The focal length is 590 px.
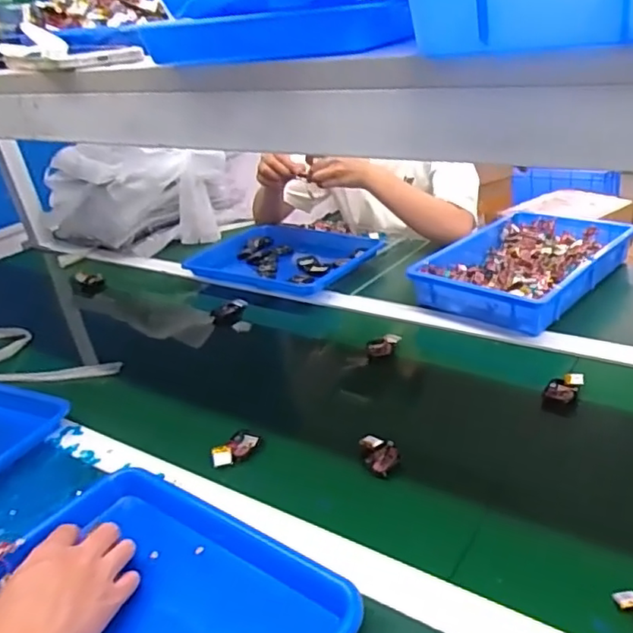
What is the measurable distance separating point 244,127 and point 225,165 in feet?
3.032

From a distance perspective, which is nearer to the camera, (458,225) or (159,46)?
(159,46)

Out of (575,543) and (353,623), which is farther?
(575,543)

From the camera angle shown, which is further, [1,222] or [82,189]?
[1,222]

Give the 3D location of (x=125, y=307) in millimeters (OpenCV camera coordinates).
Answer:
(-424, -21, 1450)

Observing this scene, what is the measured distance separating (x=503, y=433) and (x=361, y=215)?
57.9cm

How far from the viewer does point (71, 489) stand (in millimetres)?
690

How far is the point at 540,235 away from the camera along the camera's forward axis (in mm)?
1012

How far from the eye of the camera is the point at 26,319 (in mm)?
1418

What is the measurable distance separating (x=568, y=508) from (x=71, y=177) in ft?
3.986

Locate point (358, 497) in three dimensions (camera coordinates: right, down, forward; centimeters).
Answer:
(4.5, 17.8, 58.7)

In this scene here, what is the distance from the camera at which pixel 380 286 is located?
102.4cm

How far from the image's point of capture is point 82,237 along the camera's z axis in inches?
55.51

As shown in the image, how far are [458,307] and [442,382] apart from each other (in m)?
0.484

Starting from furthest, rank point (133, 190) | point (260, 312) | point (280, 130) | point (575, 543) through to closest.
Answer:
1. point (133, 190)
2. point (260, 312)
3. point (575, 543)
4. point (280, 130)

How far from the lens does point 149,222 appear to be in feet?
4.279

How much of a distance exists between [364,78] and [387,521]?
15.58 inches

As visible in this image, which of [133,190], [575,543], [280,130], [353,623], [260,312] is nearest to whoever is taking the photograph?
[280,130]

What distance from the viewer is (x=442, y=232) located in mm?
1086

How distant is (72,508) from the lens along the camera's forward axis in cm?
62.6

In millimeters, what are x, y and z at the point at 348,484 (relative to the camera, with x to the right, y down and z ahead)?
(37, 173, 614)

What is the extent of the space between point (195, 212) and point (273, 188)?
201mm

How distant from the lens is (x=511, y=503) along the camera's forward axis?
1.217 metres
